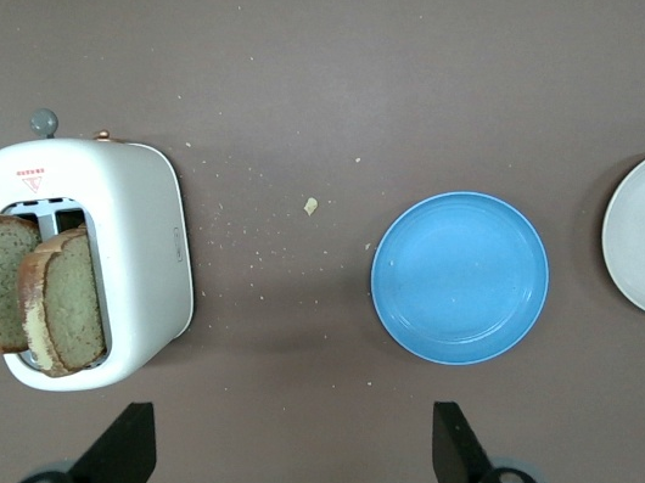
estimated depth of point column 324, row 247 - 555 mm
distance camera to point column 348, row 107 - 533 mm
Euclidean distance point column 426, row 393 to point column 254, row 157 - 349 mm
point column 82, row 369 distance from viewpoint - 381 mm
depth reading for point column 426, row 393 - 574 mm
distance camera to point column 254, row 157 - 544 mm
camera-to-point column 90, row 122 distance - 546 mm
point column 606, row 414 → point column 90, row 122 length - 707 mm
